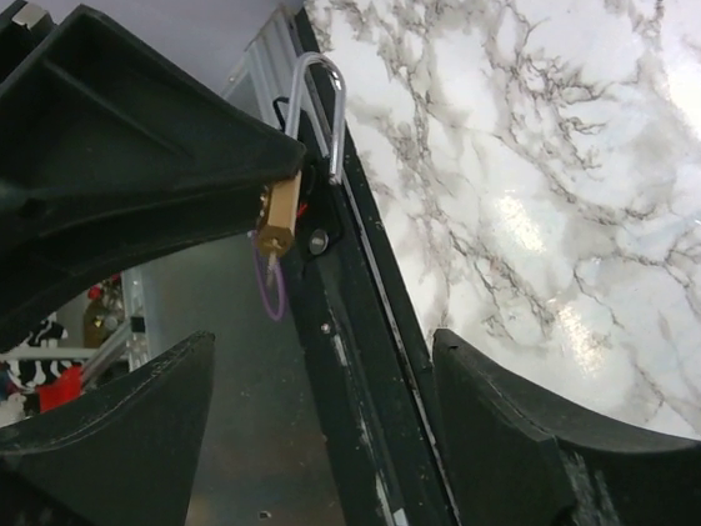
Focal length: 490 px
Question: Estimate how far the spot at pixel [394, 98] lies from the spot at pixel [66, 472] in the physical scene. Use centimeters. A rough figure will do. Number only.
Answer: 52

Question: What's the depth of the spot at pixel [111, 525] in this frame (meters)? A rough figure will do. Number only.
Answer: 0.08

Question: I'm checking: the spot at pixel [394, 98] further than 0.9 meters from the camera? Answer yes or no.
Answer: No

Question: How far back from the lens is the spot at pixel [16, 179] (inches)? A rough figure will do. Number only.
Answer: 5

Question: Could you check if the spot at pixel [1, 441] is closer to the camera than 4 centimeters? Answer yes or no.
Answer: No

